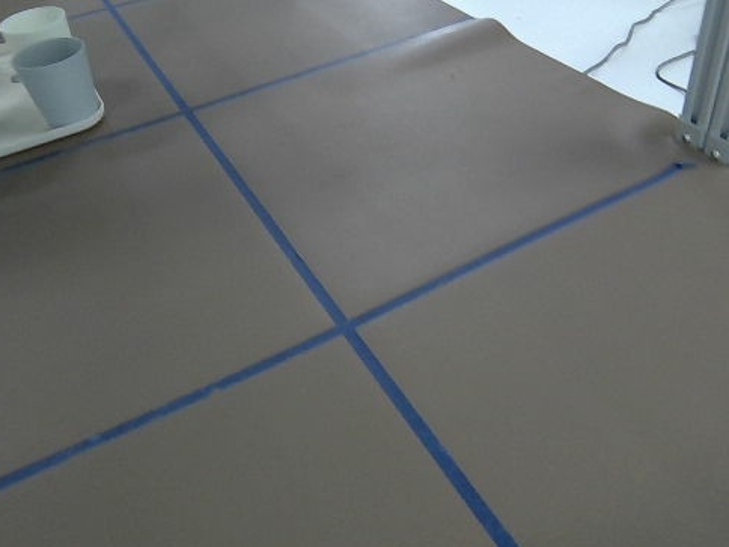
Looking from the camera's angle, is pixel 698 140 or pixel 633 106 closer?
pixel 698 140

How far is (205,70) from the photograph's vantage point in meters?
0.867

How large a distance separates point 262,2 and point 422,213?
0.576 meters

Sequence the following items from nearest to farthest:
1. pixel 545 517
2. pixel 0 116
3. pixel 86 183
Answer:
pixel 545 517 < pixel 86 183 < pixel 0 116

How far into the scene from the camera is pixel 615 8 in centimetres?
113.2

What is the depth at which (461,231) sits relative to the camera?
0.587 meters

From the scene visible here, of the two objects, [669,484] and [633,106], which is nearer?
[669,484]

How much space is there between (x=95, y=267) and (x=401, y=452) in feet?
1.055

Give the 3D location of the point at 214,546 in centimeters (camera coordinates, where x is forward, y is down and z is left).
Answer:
(40.4, 15.4, 8.5)

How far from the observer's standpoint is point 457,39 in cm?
86.0

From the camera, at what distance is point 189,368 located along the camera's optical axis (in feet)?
1.654

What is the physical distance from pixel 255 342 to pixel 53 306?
180 mm

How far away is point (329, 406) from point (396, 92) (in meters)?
0.429

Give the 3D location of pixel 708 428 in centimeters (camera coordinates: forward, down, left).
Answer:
(42.8, 9.4, -21.0)

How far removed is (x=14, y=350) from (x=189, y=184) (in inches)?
8.89

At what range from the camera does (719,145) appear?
0.607 meters

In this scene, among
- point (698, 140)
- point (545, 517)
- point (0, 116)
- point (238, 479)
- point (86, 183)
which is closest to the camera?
point (545, 517)

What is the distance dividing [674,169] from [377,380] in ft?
1.141

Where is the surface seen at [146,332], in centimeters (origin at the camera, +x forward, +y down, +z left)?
(53.5, 4.4, 16.6)

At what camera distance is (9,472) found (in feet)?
1.486

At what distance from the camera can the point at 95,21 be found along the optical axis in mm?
1025

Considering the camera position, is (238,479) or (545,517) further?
(238,479)

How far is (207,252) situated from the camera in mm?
600
